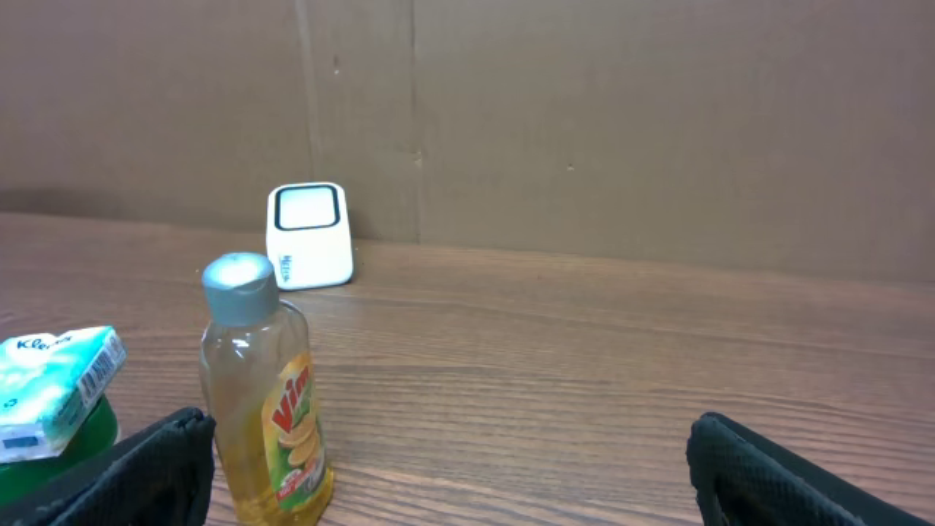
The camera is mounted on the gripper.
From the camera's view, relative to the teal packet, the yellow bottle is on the right.
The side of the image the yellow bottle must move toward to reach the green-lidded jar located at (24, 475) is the left.
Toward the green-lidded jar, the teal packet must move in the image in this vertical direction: down.
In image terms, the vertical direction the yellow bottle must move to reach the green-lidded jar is down.
